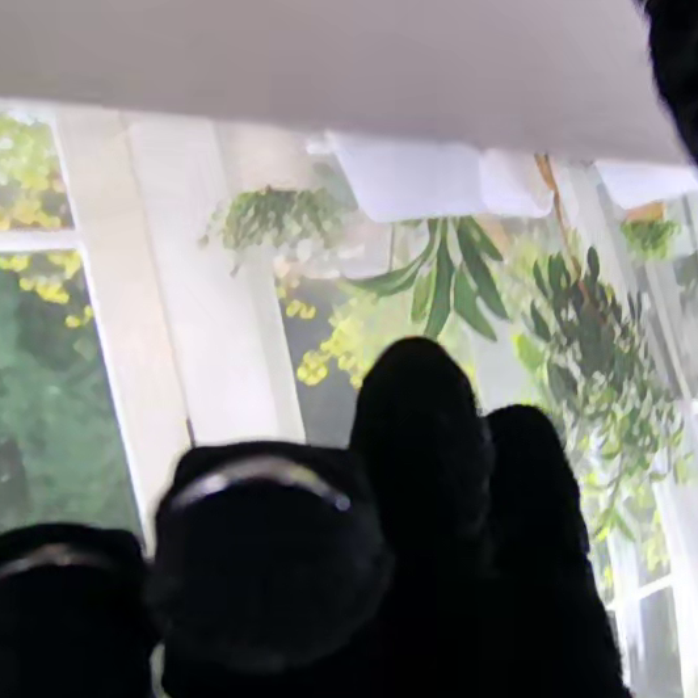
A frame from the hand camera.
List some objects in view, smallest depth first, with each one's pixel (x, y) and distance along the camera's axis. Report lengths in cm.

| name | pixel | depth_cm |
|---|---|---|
| white plant pot | [261, 156] | 52.8 |
| green potted plant | [305, 223] | 55.0 |
| white plant pot | [390, 180] | 61.3 |
| green potted plant | [450, 274] | 66.0 |
| green potted plant | [584, 343] | 79.6 |
| green potted plant | [646, 239] | 100.9 |

